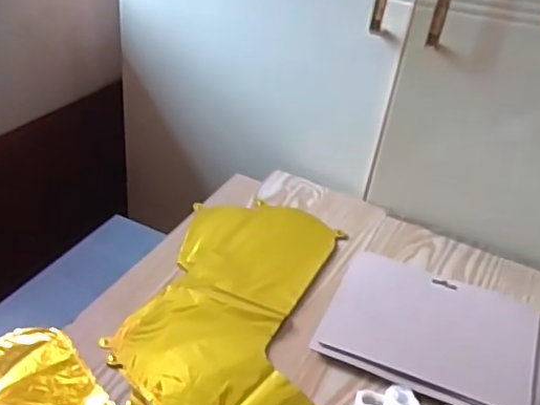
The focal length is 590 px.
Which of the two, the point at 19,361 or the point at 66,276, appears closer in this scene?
the point at 19,361

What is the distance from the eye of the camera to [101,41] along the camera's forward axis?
1149mm

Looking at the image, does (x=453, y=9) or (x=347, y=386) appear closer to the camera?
(x=347, y=386)

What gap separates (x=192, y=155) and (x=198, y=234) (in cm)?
34.6

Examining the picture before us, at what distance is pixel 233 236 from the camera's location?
75.7 centimetres

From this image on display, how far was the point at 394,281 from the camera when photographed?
715 mm

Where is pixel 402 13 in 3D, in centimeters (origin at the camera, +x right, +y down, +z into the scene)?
(14.5, -21.5, 75.4)

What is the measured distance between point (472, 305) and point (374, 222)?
17.7 centimetres

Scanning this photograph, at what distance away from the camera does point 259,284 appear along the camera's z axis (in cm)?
70.0

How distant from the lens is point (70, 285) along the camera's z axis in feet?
2.369

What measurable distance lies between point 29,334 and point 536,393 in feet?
1.692

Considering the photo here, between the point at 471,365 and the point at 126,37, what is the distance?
2.419ft

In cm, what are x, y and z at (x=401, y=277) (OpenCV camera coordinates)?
(14.7, 8.9, 72.3)

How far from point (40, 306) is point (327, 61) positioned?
24.41 inches

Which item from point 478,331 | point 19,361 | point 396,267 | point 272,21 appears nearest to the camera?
point 19,361

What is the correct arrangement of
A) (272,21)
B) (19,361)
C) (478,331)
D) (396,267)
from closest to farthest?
1. (19,361)
2. (478,331)
3. (396,267)
4. (272,21)

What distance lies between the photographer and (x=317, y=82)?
1.043 m

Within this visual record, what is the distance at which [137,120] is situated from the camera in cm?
107.2

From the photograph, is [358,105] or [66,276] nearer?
[66,276]

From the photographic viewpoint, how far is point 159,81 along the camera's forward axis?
1.047 meters

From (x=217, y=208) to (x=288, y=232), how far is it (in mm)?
105

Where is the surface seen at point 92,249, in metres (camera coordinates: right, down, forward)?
(-0.236, 0.061, 0.763)

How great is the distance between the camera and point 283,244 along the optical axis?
750 mm
